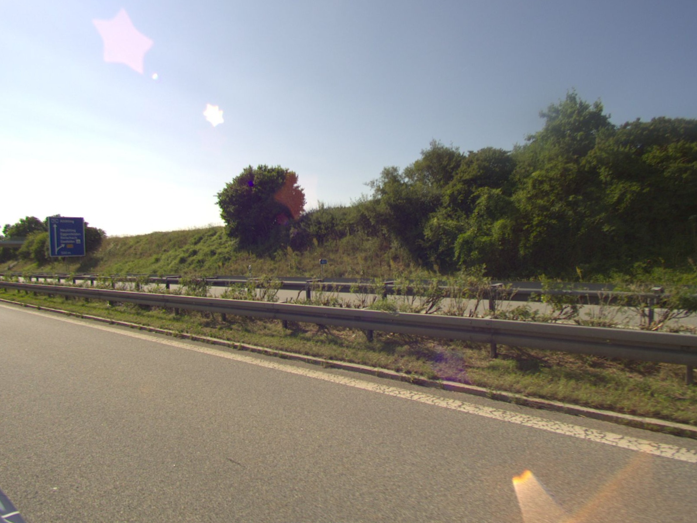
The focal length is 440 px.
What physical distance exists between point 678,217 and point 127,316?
23.4 m

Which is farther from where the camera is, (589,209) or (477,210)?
(477,210)

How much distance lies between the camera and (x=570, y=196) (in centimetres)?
2181

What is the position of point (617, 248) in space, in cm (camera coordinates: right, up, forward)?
(1187, 56, 2014)

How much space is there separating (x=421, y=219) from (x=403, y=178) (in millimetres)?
6135

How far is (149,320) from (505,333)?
28.8 ft

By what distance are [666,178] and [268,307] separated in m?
19.8

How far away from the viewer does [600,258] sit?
20354 millimetres

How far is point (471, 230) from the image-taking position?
23306 millimetres

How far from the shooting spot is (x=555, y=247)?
69.2 ft

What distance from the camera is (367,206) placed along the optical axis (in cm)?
2800

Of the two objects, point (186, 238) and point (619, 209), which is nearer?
point (619, 209)

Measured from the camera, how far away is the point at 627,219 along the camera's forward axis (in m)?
20.4

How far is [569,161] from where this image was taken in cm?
2266

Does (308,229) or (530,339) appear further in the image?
(308,229)

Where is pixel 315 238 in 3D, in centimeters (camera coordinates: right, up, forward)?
(-259, 178, 3395)

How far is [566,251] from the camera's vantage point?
2095 centimetres

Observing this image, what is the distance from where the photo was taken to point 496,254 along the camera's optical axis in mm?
22060

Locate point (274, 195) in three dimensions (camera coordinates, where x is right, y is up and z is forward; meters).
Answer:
(-6.62, 5.80, 38.64)

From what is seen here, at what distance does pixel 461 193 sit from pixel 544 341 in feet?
65.1

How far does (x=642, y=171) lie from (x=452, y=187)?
867cm

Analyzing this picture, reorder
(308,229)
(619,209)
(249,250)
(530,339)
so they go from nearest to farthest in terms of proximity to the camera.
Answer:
(530,339) < (619,209) < (308,229) < (249,250)

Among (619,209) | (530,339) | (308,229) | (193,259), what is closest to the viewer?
(530,339)
